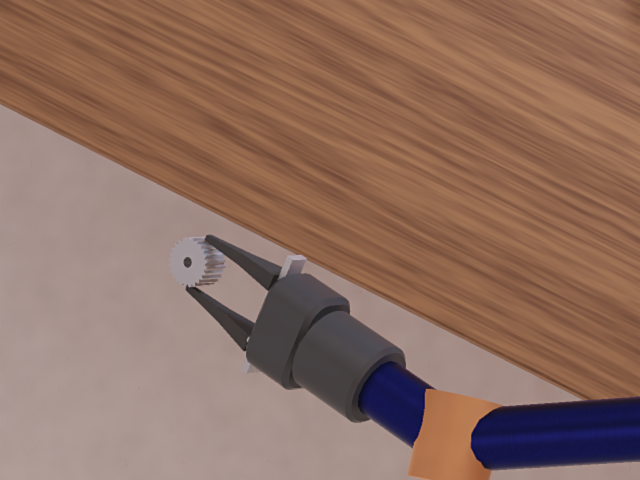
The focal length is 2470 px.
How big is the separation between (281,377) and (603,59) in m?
0.476

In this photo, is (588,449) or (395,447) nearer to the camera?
(588,449)

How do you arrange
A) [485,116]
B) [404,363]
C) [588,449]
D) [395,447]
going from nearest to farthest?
[588,449] → [404,363] → [485,116] → [395,447]

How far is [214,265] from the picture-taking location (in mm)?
1732

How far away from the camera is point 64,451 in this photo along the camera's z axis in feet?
8.530

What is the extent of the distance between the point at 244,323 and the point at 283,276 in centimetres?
5.3

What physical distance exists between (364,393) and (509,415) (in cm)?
10.4

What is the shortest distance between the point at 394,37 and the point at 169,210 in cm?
68.4

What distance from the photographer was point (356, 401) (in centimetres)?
163.6

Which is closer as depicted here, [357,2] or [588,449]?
[588,449]

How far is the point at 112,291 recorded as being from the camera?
261.8 cm

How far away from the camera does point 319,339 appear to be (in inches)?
64.81

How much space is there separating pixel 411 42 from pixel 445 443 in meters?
0.499

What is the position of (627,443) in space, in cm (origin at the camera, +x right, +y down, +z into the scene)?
(19.3, 12.7, 154.7)

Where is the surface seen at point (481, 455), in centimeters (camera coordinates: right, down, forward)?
(10.4, 13.8, 158.7)

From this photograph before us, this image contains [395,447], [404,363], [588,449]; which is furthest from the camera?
[395,447]

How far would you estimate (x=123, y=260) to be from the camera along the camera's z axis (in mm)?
2622

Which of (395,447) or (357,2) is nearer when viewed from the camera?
(357,2)

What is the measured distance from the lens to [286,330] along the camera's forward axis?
1663mm

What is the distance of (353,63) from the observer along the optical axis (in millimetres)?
1991

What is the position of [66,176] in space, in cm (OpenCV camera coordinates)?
(-27.0, -6.8, 263.1)

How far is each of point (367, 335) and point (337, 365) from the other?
0.100 ft

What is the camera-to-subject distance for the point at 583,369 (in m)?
1.966
